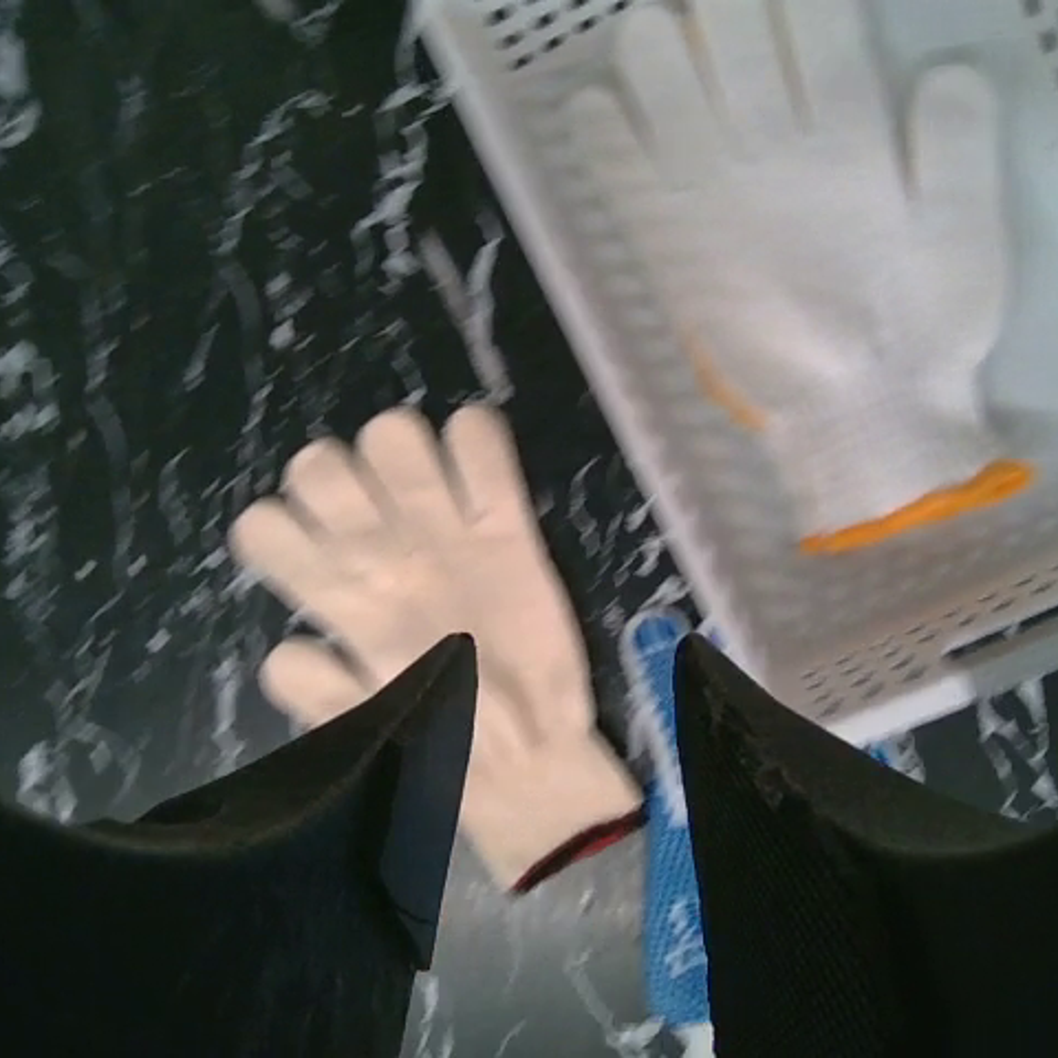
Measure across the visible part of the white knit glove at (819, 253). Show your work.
True span ≈ 14.2 cm
Edge pixels: (677, 328), (999, 160)
Span in the image = √((999 - 677)² + (328 - 160)²) = 363 px
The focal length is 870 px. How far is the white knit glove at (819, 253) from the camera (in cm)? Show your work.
Distance = focal length · true span / span in the image = 870 · 14.2 / 363 = 34.0 cm
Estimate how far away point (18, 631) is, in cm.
41.0
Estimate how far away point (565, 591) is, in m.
0.374
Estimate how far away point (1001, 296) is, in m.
0.342
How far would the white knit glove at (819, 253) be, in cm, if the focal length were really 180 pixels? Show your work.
Distance = focal length · true span / span in the image = 180 · 14.2 / 363 = 7.0 cm
